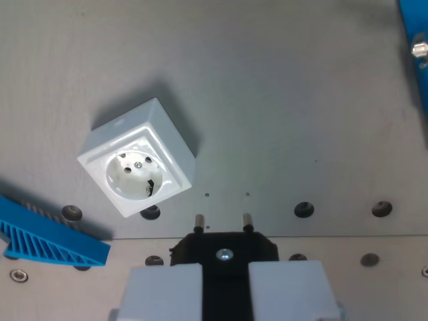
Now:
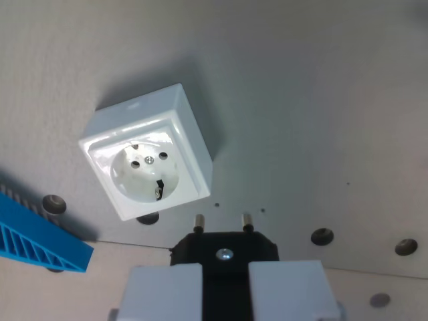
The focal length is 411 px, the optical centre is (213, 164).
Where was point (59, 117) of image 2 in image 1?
[63, 140]
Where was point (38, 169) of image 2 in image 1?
[53, 185]
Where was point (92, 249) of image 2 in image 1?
[109, 246]
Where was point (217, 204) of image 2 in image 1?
[207, 194]
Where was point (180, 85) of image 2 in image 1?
[155, 99]
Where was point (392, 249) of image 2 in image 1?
[370, 212]
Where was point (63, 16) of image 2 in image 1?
[51, 58]
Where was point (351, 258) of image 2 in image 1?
[334, 225]
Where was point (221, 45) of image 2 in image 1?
[182, 61]
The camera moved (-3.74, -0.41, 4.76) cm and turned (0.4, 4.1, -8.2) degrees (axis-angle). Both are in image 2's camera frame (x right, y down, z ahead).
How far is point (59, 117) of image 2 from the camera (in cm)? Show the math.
Match in image 1: (63, 140)
Lens distortion: small
With the camera's turn undone = (63, 140) rotated by (-0.4, -4.1, 8.2) degrees = (34, 118)
Disparity in x = 34 - 59 = -25 px
Pixels from centre = 34 - 213 = -179 px
Depth = (focal length * move right - pixels from centre * move ahead) / disparity = (411 * (-3.74) - (-179) * 4.76) / (-25) = (-1537.14 - (-852.04)) / (-25) = -685.1 / (-25) = 27.4 cm
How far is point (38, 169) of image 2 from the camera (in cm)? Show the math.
Match in image 1: (53, 185)
Lens distortion: small
With the camera's turn undone = (53, 185) rotated by (-0.4, -4.1, 8.2) degrees = (17, 163)
Disparity in x = 17 - 38 = -21 px
Pixels from centre = 17 - 213 = -196 px
Depth = (focal length * move right - pixels from centre * move ahead) / disparity = (411 * (-3.74) - (-196) * 4.76) / (-21) = (-1537.14 - (-932.96)) / (-21) = -604.18 / (-21) = 28.8 cm
